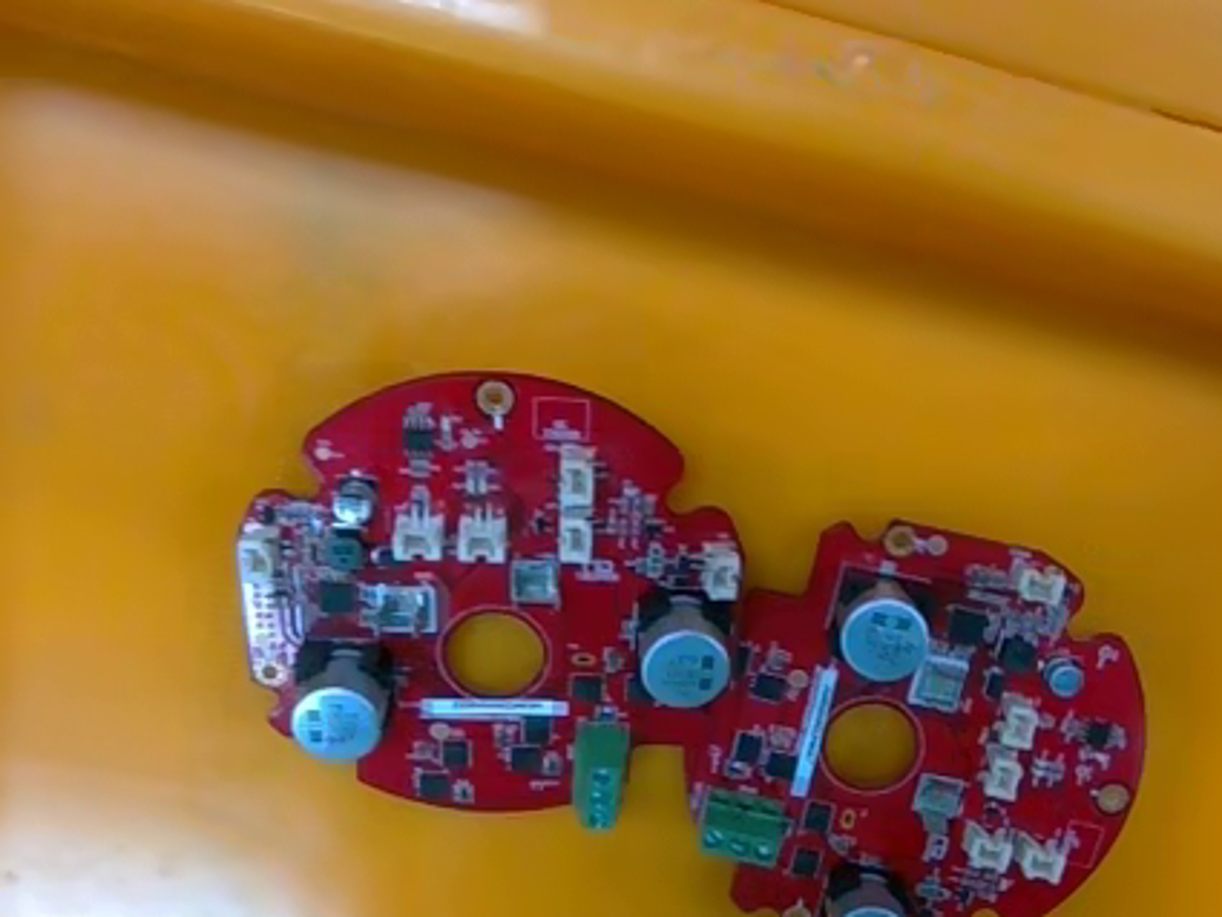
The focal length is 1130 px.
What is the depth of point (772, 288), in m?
0.20
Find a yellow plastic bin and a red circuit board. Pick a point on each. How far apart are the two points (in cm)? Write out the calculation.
Yellow plastic bin: pixel (1065, 136), depth ≈ 14.0 cm
Red circuit board: pixel (999, 628), depth ≈ 21.9 cm
Gap across the image ≈ 6.4 cm
Depth gap = 21.9 − 14.0 = 7.9 cm
Total distance = √(gap across the image² + depth gap²) = √(6.4² + 7.9²) = 10.2 cm
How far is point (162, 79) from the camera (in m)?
0.18
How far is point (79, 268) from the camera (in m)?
0.19
